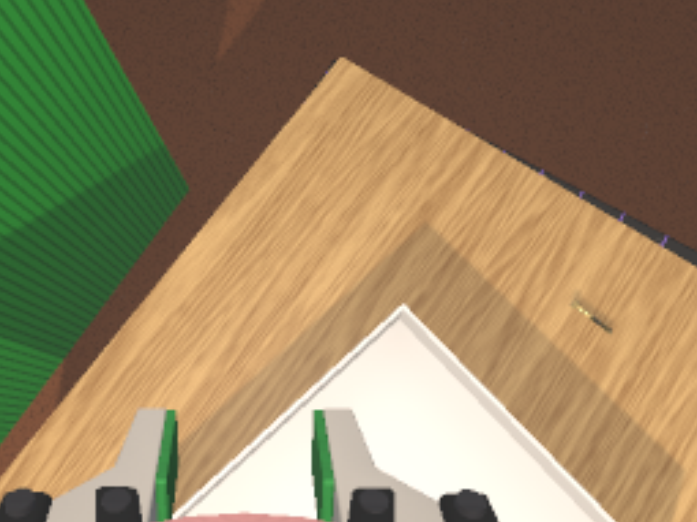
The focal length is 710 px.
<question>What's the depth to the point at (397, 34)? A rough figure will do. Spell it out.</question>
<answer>One hundred thirty-six centimetres</answer>
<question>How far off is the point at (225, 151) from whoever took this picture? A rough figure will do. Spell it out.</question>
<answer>One hundred thirty centimetres</answer>
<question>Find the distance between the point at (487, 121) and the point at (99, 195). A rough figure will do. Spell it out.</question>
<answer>Seventy-one centimetres</answer>
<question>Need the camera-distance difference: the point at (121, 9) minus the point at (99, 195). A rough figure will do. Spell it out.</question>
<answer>Thirty-nine centimetres</answer>
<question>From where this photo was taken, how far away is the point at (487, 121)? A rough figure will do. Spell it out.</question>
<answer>One hundred thirty-two centimetres</answer>
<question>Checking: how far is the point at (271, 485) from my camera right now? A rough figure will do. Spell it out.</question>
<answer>Forty-two centimetres</answer>
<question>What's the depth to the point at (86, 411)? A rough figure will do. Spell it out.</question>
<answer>Forty-three centimetres</answer>
